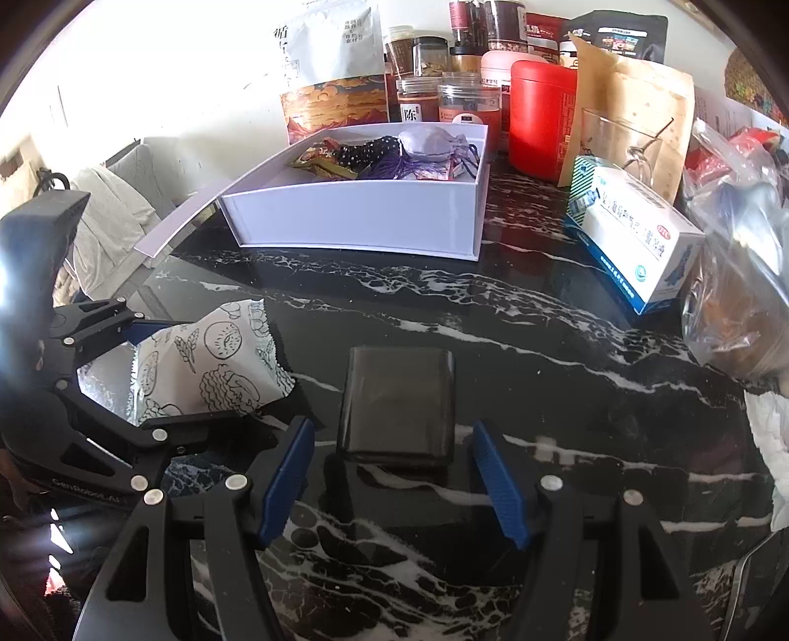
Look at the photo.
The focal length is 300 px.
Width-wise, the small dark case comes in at 0.041 m.
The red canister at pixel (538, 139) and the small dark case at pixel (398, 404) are 0.341 m apart.
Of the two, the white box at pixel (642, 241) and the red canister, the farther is the red canister.
